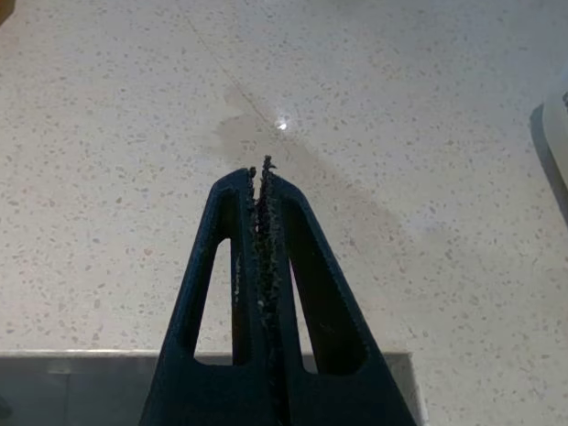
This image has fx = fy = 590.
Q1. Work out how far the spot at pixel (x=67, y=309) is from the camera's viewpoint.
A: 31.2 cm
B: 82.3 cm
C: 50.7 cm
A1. A

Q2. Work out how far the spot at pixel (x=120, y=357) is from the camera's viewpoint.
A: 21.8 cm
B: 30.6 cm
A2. B

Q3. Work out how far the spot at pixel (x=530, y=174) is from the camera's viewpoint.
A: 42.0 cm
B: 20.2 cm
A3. A

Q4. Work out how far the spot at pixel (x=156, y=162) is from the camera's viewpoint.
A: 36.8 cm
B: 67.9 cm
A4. A

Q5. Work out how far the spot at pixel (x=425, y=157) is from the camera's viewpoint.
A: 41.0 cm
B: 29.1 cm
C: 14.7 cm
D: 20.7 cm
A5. A

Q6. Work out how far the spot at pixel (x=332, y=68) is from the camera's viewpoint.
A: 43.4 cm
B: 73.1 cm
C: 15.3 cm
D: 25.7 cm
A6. A

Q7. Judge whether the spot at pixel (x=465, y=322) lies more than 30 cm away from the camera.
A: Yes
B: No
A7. A

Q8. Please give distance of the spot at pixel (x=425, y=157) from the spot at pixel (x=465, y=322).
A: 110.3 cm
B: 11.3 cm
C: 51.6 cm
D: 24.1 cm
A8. B

